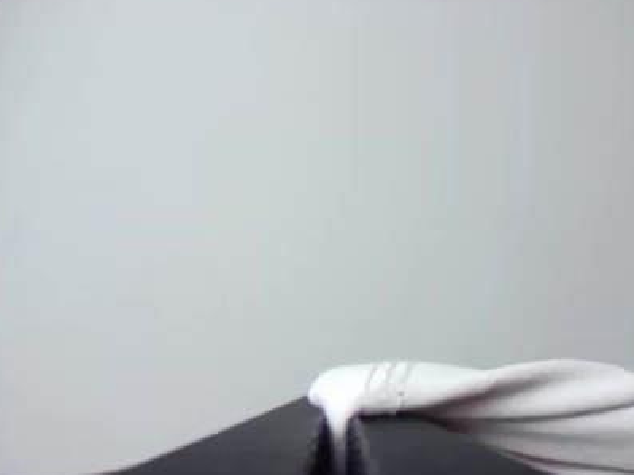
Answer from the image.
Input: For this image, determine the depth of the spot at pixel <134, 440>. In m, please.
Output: 0.675 m.
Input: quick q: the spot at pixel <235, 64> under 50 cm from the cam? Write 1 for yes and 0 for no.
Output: 0
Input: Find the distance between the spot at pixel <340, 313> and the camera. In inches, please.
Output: 26.1 in.
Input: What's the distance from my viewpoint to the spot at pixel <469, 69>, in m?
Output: 0.674 m.
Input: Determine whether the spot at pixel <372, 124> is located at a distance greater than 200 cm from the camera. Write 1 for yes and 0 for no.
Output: 0
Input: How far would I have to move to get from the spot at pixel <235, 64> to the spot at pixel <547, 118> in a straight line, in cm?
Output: 41.6 cm.
